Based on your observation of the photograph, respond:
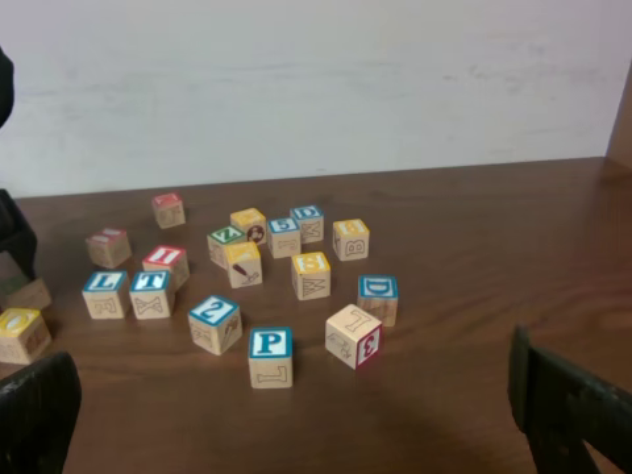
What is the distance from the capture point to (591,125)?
2.177 feet

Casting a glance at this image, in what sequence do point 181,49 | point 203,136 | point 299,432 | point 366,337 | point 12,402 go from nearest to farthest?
1. point 12,402
2. point 299,432
3. point 366,337
4. point 181,49
5. point 203,136

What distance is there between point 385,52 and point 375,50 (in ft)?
0.042

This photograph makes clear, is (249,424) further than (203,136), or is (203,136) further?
(203,136)

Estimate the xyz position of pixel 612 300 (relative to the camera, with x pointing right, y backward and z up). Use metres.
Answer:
(0.259, -0.386, -0.056)

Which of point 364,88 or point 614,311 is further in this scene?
point 364,88

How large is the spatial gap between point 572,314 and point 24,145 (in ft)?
2.145

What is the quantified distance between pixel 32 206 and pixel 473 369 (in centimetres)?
57.0

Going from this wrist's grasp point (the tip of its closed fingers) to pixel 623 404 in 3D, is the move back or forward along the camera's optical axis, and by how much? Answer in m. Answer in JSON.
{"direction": "back", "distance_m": 0.024}

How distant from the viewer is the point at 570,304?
1.256ft

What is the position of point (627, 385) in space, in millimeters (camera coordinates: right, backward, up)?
(215, -307, -103)

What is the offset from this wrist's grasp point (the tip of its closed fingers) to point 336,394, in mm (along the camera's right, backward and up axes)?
(20, -203, -75)

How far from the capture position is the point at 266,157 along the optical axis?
60.5 centimetres

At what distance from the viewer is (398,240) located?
47.5 centimetres

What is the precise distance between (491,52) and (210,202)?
428 mm

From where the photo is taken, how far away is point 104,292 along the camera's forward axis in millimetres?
347

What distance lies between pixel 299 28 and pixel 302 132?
0.132 m

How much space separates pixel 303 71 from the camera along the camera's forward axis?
0.557m

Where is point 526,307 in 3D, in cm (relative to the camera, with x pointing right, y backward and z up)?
(18.1, -37.9, -6.1)

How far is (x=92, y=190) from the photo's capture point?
1.920ft

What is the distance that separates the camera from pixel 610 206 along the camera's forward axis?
54.3 centimetres

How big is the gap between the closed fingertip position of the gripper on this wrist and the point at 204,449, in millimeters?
204

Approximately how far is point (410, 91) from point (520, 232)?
0.793 ft

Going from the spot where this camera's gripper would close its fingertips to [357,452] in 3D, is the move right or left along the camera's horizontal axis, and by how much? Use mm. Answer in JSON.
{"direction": "right", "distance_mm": 31}

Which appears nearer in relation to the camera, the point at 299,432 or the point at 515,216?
the point at 299,432

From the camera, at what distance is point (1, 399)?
69 millimetres

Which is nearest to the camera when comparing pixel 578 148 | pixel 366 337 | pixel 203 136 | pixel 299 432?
pixel 299 432
